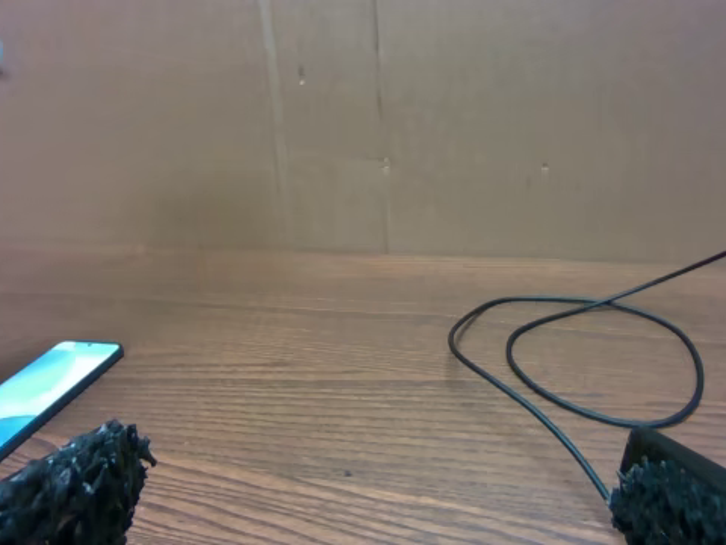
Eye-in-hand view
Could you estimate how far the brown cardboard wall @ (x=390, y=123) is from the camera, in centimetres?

Looks like 59.6 cm.

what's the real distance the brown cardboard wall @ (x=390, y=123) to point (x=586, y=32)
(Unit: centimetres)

About 23.2 cm, straight-line.

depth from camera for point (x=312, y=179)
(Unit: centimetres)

65.5 cm or so.

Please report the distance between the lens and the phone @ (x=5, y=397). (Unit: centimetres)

It's roughly 42.6 cm from the lens.

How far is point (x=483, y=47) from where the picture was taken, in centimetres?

53.2 cm, roughly.

